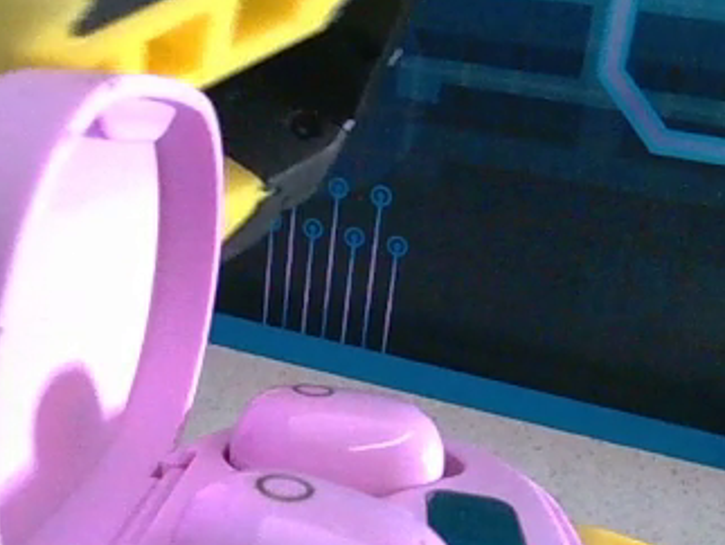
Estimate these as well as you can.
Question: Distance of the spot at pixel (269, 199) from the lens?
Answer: 147mm, roughly.

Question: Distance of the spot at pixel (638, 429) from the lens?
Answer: 679mm, roughly.

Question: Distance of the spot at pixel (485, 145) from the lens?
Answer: 662mm, roughly.

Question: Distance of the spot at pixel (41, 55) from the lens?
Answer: 67mm, roughly.

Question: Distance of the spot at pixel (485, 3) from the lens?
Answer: 628mm, roughly.

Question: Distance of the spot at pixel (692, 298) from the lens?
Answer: 651mm, roughly.

